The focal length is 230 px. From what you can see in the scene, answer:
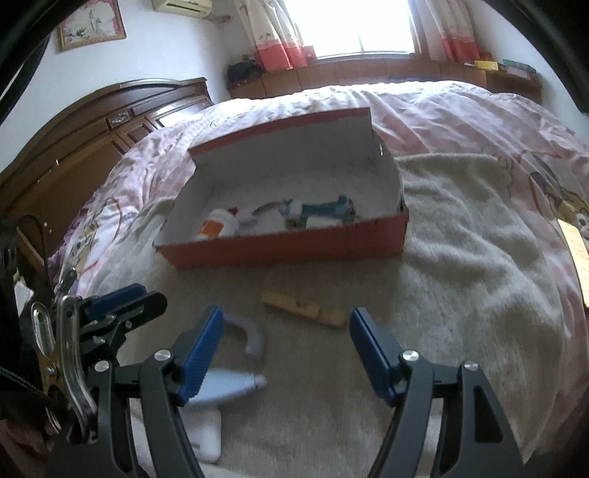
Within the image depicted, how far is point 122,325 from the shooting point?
4.24 inches

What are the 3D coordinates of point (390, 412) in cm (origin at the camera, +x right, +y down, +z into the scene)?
(7.5, 11.5, 11.7)

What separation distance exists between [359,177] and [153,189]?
57.3 cm

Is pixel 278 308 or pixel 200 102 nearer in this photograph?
pixel 278 308

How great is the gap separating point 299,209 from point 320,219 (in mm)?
35

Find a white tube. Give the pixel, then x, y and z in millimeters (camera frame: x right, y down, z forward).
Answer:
[224, 386], at (-47, 104, 148)

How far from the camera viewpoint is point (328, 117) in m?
0.246

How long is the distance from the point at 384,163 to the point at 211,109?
113.8 cm

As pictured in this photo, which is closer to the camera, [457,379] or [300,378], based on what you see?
[457,379]

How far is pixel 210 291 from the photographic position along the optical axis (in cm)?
23.8

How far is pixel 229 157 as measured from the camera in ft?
1.035

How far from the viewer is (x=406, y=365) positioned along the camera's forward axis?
0.064 meters

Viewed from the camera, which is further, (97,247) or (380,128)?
(97,247)

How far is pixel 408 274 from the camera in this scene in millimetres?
180

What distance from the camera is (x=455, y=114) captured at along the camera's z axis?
0.922 feet

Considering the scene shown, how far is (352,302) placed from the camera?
182mm

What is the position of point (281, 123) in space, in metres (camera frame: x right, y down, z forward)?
(-0.005, -0.170, 0.264)

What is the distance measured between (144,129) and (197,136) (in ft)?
2.041
